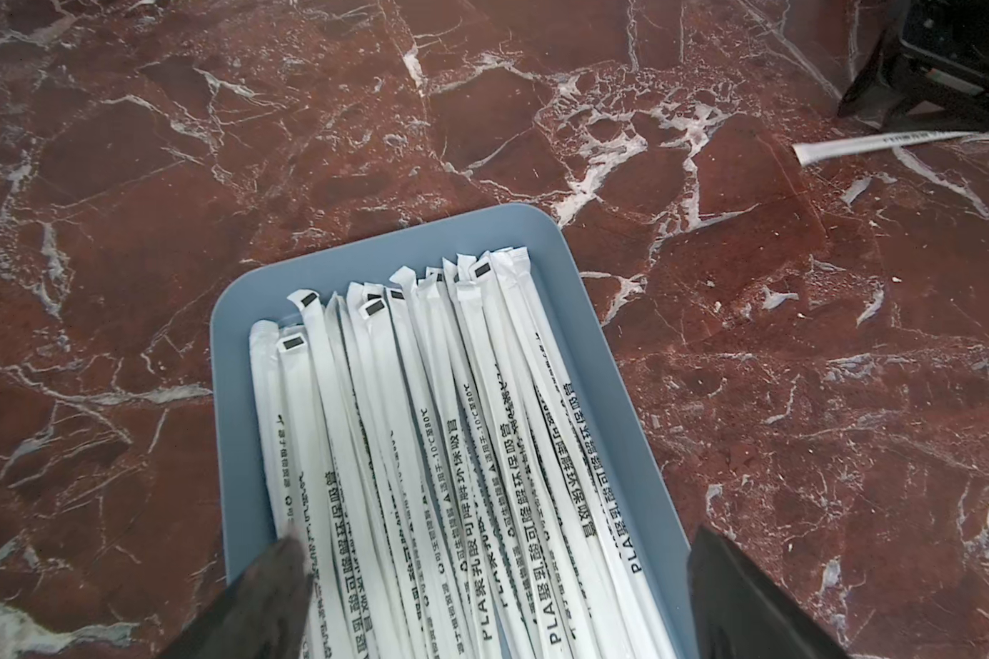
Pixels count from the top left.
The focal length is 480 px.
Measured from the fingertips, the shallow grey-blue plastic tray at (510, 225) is 0.20 m away.
